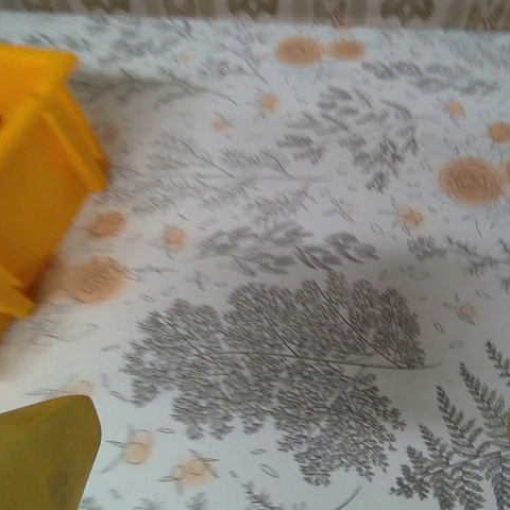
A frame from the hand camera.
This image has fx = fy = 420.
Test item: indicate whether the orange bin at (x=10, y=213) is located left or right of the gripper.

left

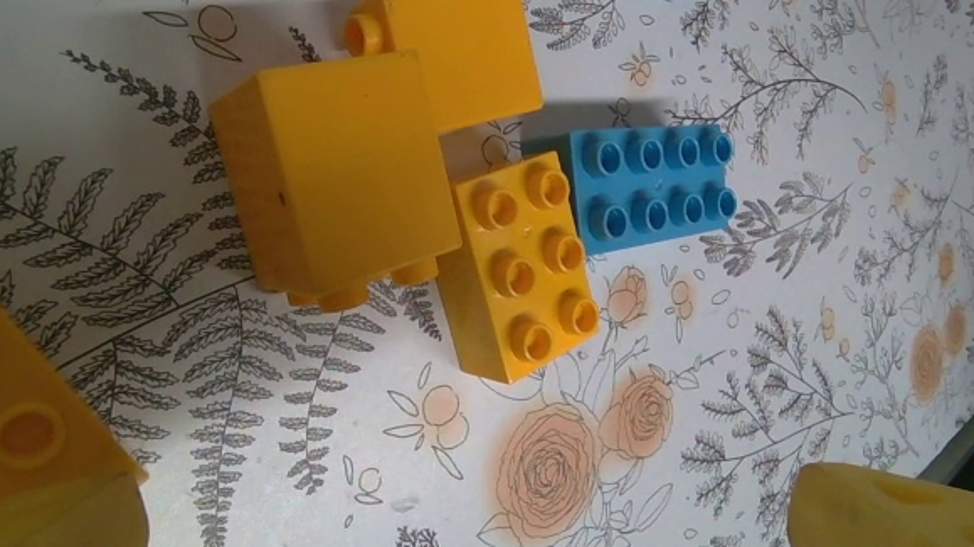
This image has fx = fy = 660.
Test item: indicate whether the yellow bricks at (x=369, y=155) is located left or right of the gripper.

left

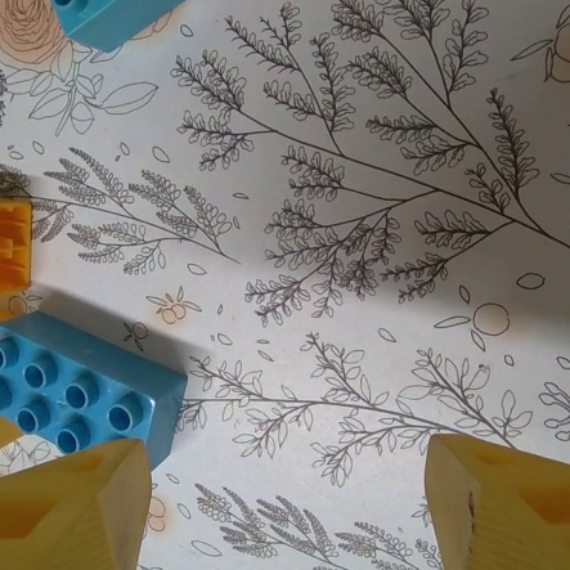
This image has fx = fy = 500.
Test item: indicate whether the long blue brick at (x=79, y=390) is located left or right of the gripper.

left

